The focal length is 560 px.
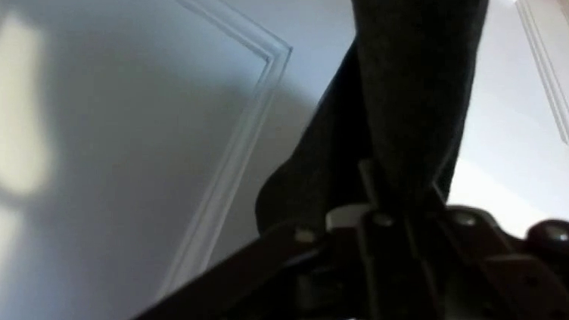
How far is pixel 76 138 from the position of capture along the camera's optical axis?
285mm

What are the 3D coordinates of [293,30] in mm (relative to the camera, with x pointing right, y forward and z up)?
(8, 447, 105)

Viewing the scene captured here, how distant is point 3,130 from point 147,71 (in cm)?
10.2

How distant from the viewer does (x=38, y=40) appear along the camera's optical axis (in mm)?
313

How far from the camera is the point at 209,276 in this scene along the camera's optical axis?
4.25 inches

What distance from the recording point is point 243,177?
310 mm

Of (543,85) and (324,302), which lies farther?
(543,85)

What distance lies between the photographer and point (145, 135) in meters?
0.310

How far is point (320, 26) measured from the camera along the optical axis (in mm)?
477

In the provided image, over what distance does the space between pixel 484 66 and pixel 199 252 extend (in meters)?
0.531

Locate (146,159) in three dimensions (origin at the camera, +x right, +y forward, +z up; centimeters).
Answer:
(-7.4, 30.0, 0.1)

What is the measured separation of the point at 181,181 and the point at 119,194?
0.037 m

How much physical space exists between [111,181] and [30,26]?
11.1cm

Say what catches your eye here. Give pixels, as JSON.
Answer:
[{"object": "sock", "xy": [425, 10]}]

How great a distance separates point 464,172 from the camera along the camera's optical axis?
0.478 meters

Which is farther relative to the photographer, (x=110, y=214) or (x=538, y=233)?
(x=110, y=214)

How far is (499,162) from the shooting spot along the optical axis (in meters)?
0.529

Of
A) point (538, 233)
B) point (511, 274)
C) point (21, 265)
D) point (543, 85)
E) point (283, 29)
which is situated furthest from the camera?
point (543, 85)
